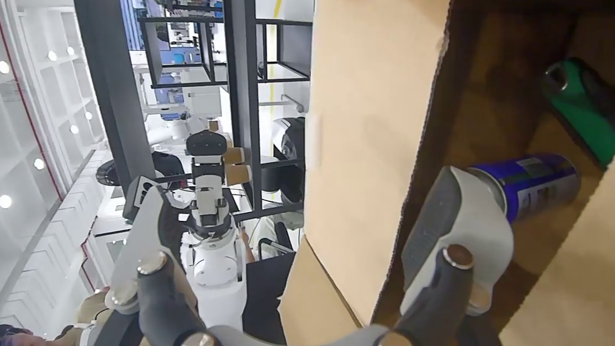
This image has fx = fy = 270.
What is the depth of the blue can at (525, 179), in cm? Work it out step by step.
Real size ≈ 3.2 cm
Edge pixels: (518, 159), (538, 211)
Size in the image = sqrt((538 - 518)^2 + (211 - 159)^2) = 56 px
Distance from the camera = focal length * real size / size in the image = 270 * 3.2 / 56 = 15.4 cm
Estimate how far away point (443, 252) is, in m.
0.074
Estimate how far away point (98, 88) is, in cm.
55.9
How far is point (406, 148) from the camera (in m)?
0.127
